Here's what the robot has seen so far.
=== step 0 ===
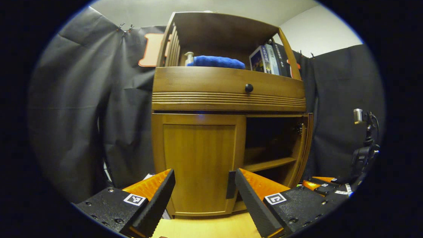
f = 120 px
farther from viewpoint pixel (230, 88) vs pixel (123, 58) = pixel (123, 58)
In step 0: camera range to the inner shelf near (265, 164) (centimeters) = 39.8
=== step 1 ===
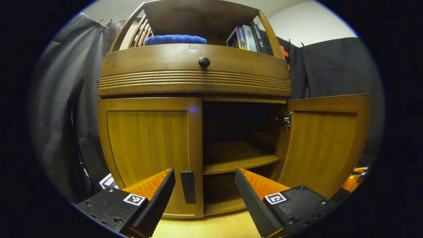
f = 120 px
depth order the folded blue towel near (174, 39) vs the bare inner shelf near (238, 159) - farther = bare inner shelf
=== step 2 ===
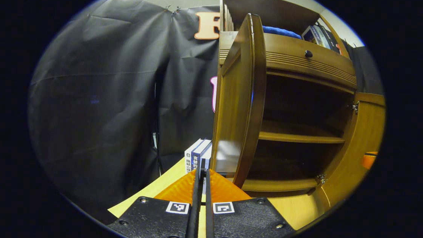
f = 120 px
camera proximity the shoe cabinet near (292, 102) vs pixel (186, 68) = shoe cabinet near (292, 102)
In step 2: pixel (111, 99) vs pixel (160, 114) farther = pixel (160, 114)
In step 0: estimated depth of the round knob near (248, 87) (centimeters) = 31.5
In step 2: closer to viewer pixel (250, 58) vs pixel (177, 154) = pixel (250, 58)
